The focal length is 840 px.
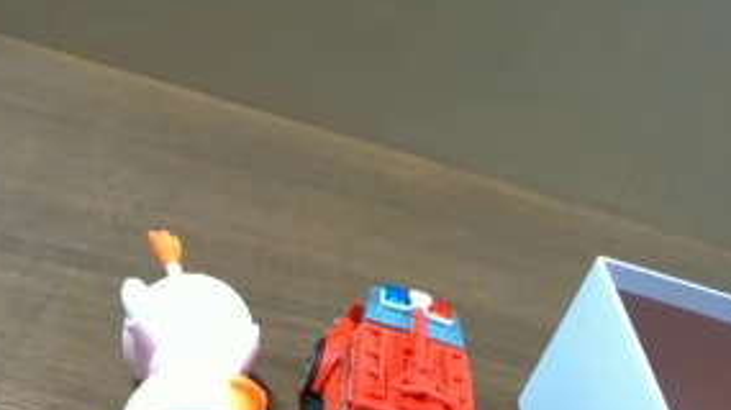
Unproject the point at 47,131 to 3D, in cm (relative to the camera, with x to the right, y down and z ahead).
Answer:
(-19.3, -4.4, 49.7)

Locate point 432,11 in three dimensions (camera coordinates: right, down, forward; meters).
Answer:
(0.046, -0.135, 0.583)

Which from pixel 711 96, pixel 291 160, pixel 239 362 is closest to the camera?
pixel 239 362

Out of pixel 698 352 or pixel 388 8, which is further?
pixel 388 8

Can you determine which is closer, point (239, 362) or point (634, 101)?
point (239, 362)

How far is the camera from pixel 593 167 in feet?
2.112

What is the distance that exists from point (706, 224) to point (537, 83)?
188mm

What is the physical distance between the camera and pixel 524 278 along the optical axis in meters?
0.534

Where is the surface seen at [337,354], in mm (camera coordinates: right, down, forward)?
(-11, 58, 322)

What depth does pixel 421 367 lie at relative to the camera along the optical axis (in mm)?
304

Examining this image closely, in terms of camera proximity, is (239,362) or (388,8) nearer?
(239,362)

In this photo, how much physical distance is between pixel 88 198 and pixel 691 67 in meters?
0.425

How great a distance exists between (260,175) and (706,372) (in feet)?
0.933

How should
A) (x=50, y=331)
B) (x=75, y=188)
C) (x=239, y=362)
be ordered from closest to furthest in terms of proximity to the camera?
(x=239, y=362)
(x=50, y=331)
(x=75, y=188)

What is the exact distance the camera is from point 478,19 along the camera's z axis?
586 mm

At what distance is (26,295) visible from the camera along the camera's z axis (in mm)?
367

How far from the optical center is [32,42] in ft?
1.951

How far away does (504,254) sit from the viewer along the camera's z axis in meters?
0.549

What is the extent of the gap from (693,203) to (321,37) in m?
0.318

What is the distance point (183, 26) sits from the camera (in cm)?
58.9

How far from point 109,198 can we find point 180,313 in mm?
161

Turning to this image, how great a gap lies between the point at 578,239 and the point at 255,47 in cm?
27.0

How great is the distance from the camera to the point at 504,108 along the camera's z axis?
2.036 ft
